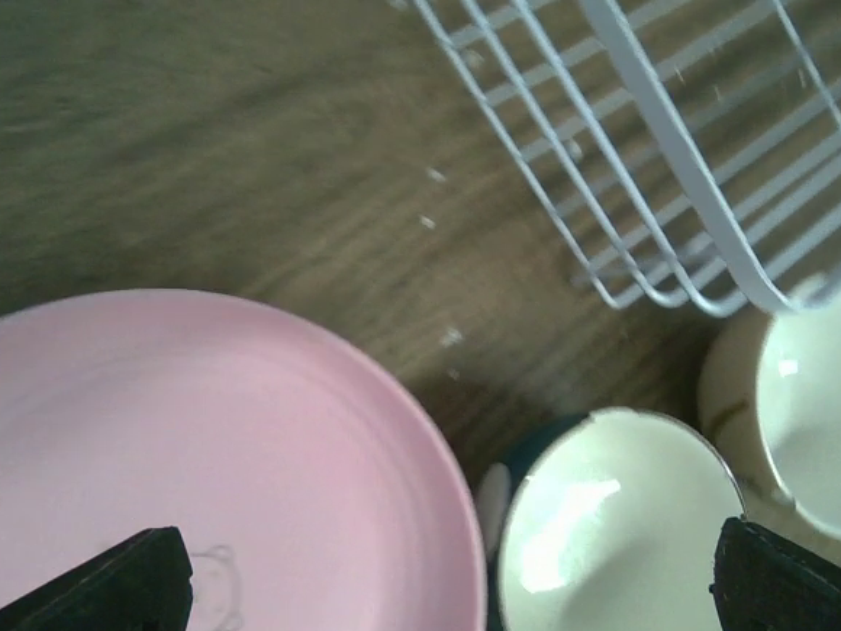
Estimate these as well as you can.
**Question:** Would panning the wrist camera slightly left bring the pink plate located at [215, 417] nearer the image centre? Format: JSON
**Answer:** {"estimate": "yes"}

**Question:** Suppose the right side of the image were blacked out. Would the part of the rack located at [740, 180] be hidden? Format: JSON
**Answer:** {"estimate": "yes"}

